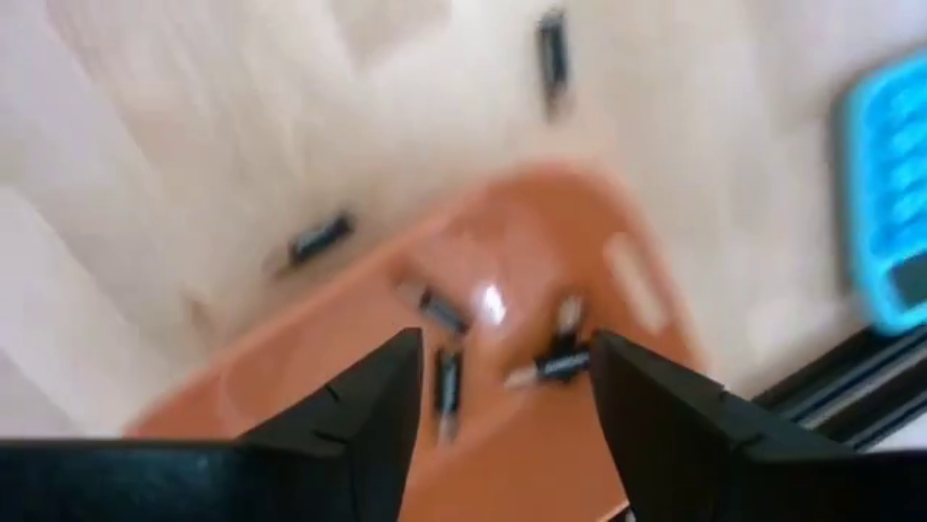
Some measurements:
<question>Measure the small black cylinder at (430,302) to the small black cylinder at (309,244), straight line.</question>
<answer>I'd say 6.2 centimetres.</answer>
